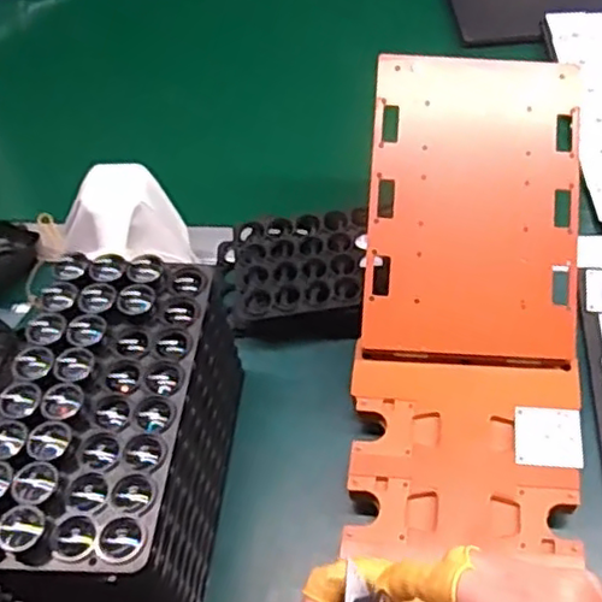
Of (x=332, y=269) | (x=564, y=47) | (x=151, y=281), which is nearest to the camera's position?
(x=151, y=281)

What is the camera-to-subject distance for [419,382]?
0.54 meters

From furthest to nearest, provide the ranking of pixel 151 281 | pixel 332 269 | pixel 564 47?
pixel 564 47, pixel 332 269, pixel 151 281

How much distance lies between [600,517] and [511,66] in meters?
0.35

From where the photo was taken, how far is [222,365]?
1.755 ft

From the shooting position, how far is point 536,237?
0.53 metres

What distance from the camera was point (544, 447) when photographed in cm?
50.2

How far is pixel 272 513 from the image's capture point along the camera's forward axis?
0.55 metres

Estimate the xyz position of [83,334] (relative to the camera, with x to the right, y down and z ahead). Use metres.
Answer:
(-0.125, 0.019, 0.460)

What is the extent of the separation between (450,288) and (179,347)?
204 millimetres

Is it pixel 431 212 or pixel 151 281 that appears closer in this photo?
pixel 151 281

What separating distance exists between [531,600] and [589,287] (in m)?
0.38

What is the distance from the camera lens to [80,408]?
0.43 m

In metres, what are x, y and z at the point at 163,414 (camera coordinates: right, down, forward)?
(-0.077, 0.066, 0.443)

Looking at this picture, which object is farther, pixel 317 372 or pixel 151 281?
pixel 317 372

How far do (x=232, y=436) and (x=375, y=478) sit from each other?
0.12 m

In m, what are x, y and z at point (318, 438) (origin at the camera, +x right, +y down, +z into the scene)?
(0.015, 0.107, 0.576)

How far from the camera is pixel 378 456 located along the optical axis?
20.26 inches

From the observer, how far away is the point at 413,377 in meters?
0.54

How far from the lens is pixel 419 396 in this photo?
537mm

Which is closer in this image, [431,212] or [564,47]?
[431,212]

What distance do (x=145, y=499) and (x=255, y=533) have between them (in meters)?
0.16

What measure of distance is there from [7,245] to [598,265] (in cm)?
51.7
